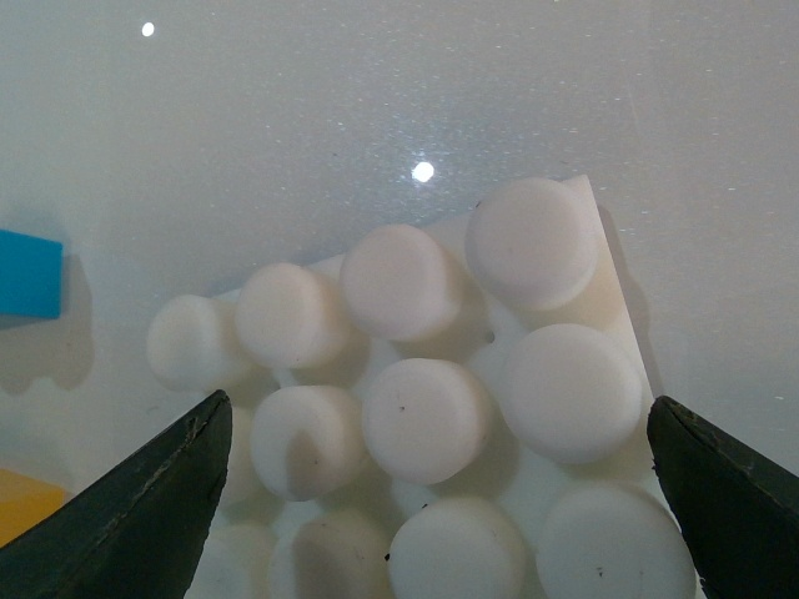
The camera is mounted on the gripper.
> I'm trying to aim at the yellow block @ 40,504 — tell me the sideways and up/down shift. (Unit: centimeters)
12.8 left, 7.0 down
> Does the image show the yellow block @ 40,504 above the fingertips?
no
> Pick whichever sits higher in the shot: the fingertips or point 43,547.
the fingertips
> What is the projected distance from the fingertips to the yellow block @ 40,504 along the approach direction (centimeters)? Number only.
3.3
